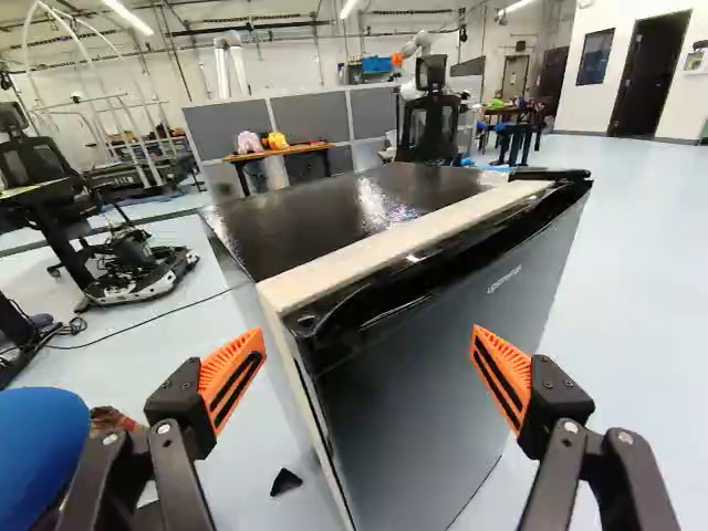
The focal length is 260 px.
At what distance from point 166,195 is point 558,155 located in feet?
21.766

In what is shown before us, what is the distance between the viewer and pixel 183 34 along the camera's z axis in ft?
16.266

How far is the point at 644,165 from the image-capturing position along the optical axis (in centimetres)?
343.6

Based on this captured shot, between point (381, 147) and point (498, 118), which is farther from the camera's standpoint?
point (498, 118)

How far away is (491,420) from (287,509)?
60.7cm

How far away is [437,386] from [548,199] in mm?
264

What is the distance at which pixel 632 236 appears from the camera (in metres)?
1.830

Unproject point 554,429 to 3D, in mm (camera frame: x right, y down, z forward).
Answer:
(75, 60, 103)

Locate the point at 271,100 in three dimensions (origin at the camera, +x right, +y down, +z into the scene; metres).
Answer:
(-0.928, -1.751, 2.576)

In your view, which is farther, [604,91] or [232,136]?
[604,91]

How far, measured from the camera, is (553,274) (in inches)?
16.01

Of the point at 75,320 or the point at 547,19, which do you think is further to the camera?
the point at 547,19

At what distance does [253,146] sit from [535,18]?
8.069 meters

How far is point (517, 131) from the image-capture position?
359.2 cm

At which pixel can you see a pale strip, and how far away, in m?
(388, 247), 0.234 m

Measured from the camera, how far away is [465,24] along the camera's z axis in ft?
20.245

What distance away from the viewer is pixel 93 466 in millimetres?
89

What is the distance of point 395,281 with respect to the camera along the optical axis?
0.199m
